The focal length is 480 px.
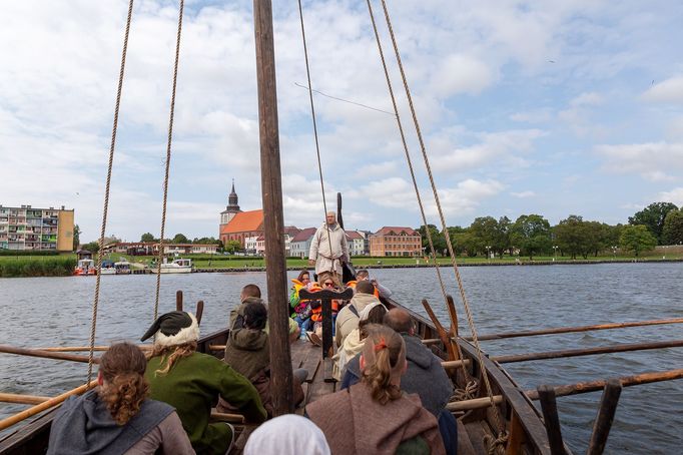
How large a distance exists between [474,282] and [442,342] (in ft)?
156

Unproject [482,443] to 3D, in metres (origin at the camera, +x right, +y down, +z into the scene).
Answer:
(1.19, 1.82, 4.06)

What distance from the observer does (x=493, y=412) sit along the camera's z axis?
409 centimetres

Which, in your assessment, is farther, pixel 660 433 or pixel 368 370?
pixel 660 433

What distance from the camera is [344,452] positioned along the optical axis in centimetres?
213

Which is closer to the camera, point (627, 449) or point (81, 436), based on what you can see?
point (81, 436)

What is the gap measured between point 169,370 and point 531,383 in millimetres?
9682

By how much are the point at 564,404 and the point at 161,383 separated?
854 centimetres

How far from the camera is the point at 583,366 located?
12.1m

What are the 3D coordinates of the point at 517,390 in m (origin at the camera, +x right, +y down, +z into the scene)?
(1.47, 1.36, 4.02)

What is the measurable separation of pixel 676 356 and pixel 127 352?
15.2m

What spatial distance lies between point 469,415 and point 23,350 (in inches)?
203

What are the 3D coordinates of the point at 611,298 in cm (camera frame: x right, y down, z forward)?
(1738, 455, 3105)

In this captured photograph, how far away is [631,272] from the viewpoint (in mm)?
70750

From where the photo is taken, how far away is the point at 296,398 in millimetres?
4078

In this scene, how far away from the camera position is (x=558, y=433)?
8.24 ft

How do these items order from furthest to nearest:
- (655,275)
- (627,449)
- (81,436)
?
(655,275) > (627,449) > (81,436)

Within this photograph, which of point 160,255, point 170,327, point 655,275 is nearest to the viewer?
point 170,327

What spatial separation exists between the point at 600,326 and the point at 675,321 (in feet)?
5.38

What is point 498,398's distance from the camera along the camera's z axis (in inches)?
160

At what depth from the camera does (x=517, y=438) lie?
3451mm

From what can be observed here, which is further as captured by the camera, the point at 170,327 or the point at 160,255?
the point at 160,255

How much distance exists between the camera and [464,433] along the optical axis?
4195 millimetres
